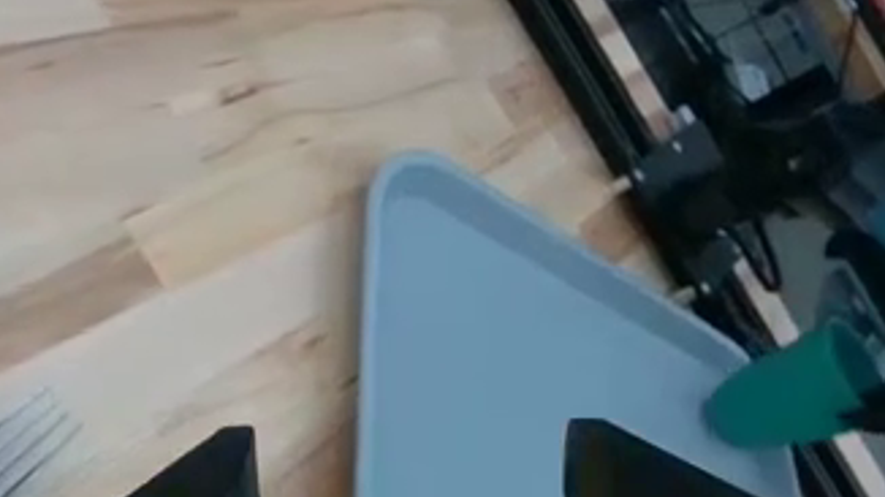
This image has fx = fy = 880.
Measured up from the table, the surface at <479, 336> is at 0.00 m.
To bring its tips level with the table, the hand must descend 0.24 m.
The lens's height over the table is 0.32 m.
